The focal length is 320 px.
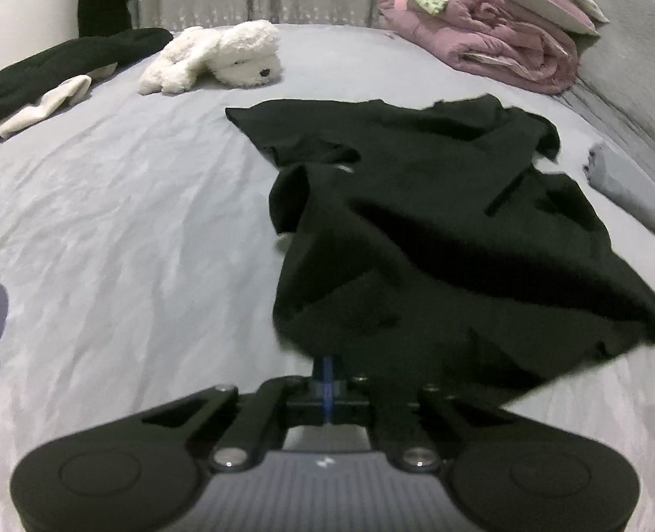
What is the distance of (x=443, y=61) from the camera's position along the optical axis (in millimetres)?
763

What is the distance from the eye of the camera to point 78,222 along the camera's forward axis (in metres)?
0.230

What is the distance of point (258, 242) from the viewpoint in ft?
0.753

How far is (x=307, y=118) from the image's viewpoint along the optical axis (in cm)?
34.6

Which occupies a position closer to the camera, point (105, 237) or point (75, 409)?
point (75, 409)

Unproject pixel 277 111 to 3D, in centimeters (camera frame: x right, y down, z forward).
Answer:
(-5.9, -18.7, 35.6)

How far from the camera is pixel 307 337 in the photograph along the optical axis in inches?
6.79

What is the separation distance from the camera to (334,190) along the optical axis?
0.180 metres

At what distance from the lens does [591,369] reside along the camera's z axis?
178mm

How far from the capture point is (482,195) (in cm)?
26.4

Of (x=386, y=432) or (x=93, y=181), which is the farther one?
(x=93, y=181)

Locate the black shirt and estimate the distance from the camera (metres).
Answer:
[436, 240], 0.199 metres

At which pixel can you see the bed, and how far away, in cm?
[111,240], 21.8 cm

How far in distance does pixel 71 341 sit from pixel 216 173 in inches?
7.68

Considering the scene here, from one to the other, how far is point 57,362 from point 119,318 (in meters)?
0.057

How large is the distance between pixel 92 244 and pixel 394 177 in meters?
0.265

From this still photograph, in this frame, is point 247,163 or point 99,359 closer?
point 99,359

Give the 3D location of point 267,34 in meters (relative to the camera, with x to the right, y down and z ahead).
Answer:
(-0.096, -0.380, 0.422)

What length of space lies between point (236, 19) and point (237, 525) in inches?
97.00
